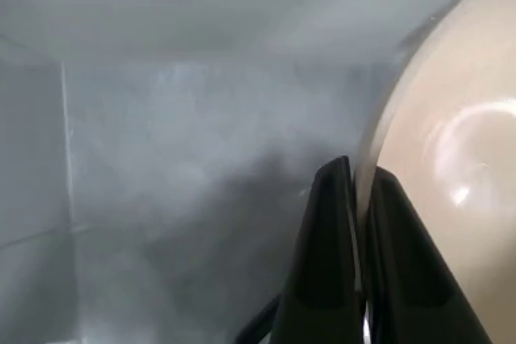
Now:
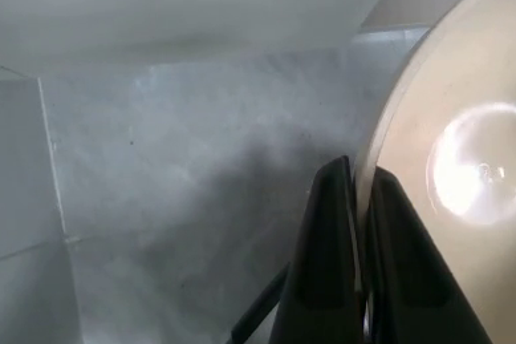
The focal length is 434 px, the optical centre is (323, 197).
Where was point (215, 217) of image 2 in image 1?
[224, 218]
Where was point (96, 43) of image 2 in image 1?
[129, 38]
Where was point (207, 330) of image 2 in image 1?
[204, 327]
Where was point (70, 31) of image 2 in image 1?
[108, 26]
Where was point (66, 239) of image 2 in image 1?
[74, 228]
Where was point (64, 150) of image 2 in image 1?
[80, 139]
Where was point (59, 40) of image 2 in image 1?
[94, 33]
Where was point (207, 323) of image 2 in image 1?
[206, 323]
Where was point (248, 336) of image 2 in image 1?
out of view
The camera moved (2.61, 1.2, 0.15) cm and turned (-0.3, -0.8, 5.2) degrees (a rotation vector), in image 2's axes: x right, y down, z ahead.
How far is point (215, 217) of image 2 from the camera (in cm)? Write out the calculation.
Same point in image 1: (224, 218)
Lens distortion: small
Without the rotation = (224, 218) rotated by (0.3, 0.8, -5.2) degrees = (233, 224)
Shift in x = 233 - 215 = 18 px
Pixels from centre = 233 - 323 = -90 px
Depth = (focal length * move right - pixels from centre * move ahead) / shift = (434 * 2.61 - (-90) * 0.15) / 18 = (1132.74 - (-13.5)) / 18 = 1146.24 / 18 = 63.7 cm
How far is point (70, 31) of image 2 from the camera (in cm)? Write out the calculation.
Same point in image 1: (108, 26)
Lens distortion: small
Without the rotation = (108, 26) rotated by (0.3, 0.8, -5.2) degrees = (100, 44)
Shift in x = 100 - 70 = 30 px
Pixels from centre = 100 - 323 = -223 px
Depth = (focal length * move right - pixels from centre * move ahead) / shift = (434 * 2.61 - (-223) * 0.15) / 30 = (1132.74 - (-33.45)) / 30 = 1166.19 / 30 = 38.9 cm
